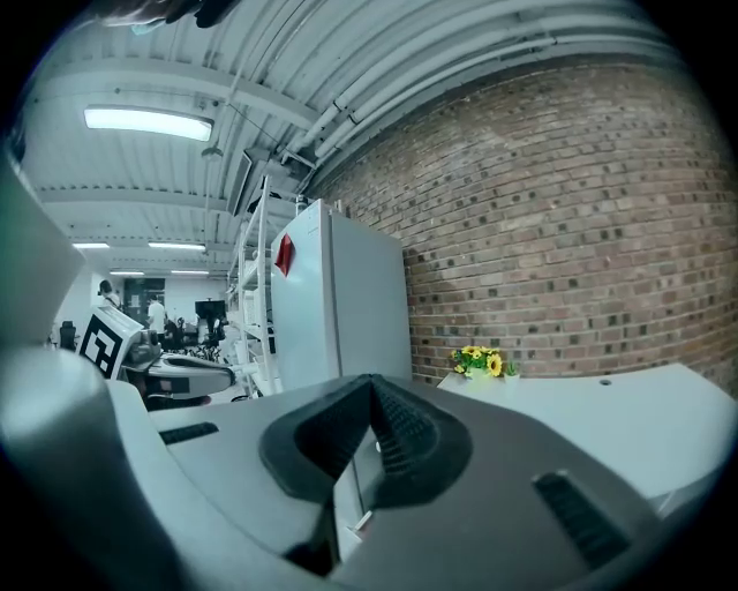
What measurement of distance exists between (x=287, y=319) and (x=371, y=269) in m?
0.410

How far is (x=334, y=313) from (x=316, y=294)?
0.082m

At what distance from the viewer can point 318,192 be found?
5.444 feet

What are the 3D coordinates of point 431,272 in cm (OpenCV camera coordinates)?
(32.0, -10.6, 88.8)

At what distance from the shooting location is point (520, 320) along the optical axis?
60.6 cm

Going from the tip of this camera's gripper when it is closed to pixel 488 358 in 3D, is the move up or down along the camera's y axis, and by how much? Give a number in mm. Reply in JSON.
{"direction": "down", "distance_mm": 211}

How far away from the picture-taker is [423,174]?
0.890 metres

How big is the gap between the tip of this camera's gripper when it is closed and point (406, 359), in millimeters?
824

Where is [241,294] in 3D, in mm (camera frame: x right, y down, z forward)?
(-1293, 19, 1506)

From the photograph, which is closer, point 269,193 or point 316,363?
point 316,363

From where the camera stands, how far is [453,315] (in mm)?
810

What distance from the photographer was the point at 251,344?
1.620 metres

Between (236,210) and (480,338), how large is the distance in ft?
10.124

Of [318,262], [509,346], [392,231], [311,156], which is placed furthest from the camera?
[311,156]

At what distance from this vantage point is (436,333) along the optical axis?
0.870 meters

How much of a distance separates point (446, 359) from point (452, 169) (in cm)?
101.5

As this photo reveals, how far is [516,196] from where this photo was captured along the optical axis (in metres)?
0.588

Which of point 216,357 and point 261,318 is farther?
point 216,357

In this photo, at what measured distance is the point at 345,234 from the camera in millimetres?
612

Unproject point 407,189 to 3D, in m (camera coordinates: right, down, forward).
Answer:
(0.223, -0.633, 0.967)

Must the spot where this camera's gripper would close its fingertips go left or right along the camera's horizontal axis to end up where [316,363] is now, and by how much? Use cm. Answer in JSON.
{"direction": "left", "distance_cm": 17.4}

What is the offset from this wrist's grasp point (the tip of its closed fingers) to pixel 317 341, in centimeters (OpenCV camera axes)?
(-16.4, 10.1, 42.6)

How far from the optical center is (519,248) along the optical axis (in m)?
0.603

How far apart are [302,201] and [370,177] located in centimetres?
64.5

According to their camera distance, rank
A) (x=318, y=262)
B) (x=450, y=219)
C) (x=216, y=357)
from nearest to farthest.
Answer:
(x=318, y=262)
(x=450, y=219)
(x=216, y=357)

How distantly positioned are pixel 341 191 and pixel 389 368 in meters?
1.442
